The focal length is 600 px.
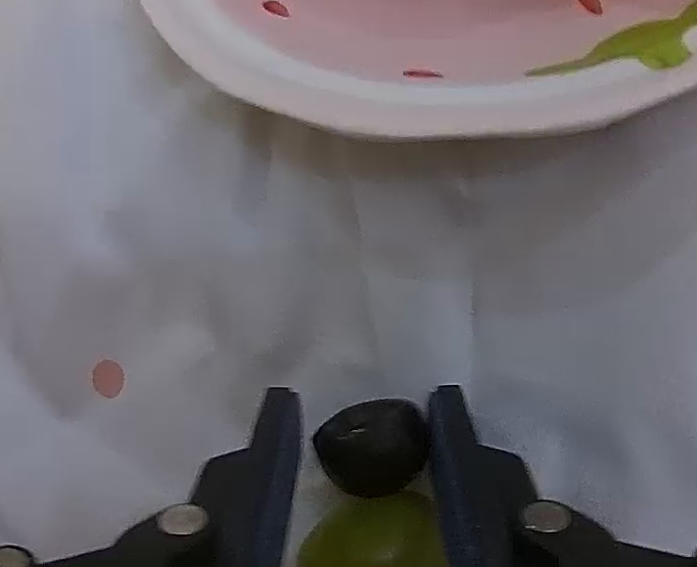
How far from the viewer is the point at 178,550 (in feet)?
0.247

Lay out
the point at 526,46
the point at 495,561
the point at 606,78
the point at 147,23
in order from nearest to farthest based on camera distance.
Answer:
the point at 495,561, the point at 606,78, the point at 526,46, the point at 147,23

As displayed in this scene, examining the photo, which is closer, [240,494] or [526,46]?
[240,494]

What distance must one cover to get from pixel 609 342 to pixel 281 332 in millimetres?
73

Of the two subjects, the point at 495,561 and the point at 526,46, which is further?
the point at 526,46

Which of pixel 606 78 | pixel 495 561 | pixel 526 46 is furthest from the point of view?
pixel 526 46

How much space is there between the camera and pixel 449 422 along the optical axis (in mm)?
109

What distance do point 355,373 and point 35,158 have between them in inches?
4.54

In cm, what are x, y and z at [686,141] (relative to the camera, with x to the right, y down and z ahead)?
(6.6, -2.7, 10.2)

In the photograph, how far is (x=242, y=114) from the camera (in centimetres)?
14.7

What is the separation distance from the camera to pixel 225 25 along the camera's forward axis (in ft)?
0.442

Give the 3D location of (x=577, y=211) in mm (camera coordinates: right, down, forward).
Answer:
(45, -14, 113)

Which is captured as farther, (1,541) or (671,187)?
(1,541)

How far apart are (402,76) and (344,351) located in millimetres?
61

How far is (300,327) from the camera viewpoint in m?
0.139

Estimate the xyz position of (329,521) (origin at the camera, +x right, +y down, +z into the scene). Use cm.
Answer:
(-0.4, 4.9, 11.8)

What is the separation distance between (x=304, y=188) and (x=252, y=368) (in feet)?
0.146

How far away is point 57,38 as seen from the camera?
162mm

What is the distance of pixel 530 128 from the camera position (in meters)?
0.098

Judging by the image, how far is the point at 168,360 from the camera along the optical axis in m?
0.151

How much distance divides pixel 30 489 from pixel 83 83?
12.2cm

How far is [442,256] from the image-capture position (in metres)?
0.125

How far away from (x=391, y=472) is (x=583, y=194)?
0.218ft
